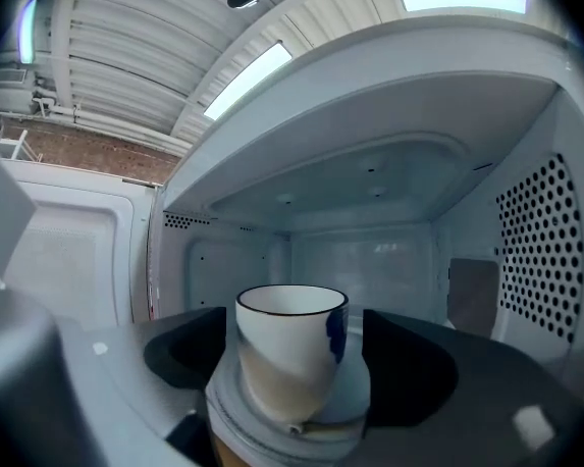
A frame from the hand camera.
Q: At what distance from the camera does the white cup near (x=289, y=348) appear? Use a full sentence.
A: In camera coordinates, the white cup near (x=289, y=348) has a depth of 53 mm.
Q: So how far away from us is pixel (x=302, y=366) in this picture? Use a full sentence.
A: Pixel (x=302, y=366) has a depth from the camera of 53 mm.
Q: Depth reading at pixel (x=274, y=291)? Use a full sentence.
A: The camera's distance to pixel (x=274, y=291) comes out to 99 mm.
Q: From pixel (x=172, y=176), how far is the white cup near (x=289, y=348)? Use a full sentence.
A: The direct distance between pixel (x=172, y=176) and the white cup near (x=289, y=348) works out to 193 mm.
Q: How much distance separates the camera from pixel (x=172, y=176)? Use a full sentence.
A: Pixel (x=172, y=176) is at a depth of 142 mm.
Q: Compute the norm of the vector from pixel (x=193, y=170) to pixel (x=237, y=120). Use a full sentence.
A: The 3D distance between pixel (x=193, y=170) and pixel (x=237, y=120) comes to 63 mm.
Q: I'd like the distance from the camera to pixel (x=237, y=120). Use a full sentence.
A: Seen from the camera, pixel (x=237, y=120) lies at a depth of 79 mm.
